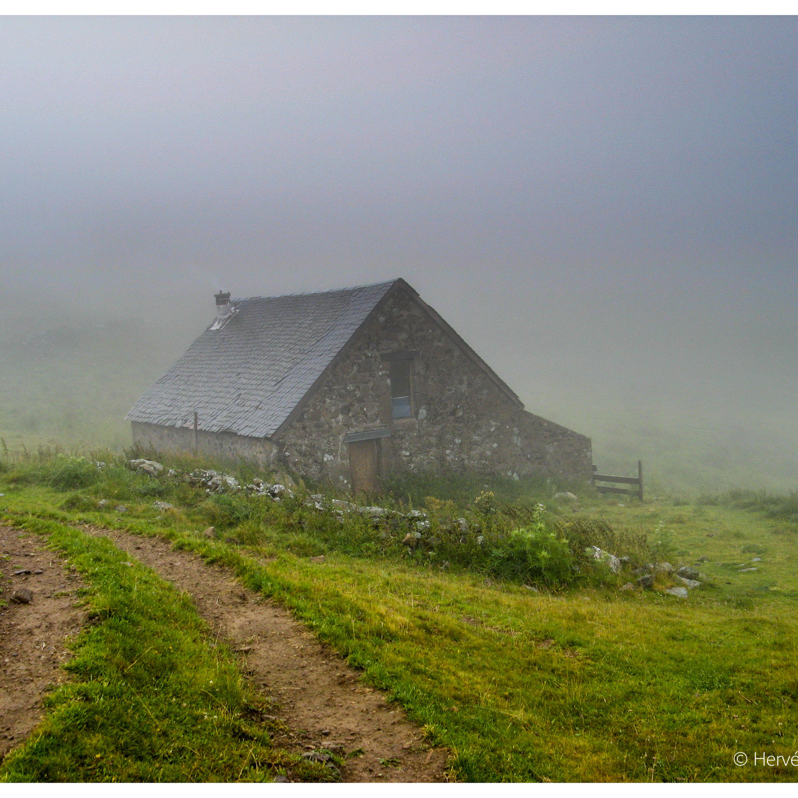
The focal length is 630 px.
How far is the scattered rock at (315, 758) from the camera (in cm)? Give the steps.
Edges: (301, 755), (332, 758)
Actual span ≈ 27.1 cm
Apparent span = √((332 − 301)² + (758 − 755)²) = 31 px
Depth = focal length × actual span ÷ apparent span = 630 × 27.1 ÷ 31 = 550.7 cm
